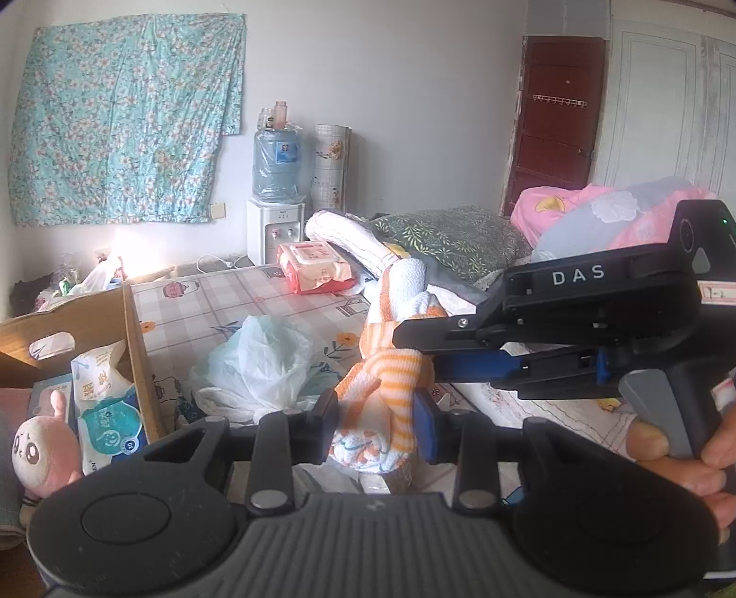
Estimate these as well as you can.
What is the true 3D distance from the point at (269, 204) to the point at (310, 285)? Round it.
1.3 meters
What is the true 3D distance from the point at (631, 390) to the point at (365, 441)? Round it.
0.1 meters
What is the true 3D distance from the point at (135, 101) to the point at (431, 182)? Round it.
2.0 meters
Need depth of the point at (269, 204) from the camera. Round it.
1.7 meters
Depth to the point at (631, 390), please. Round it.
0.1 meters
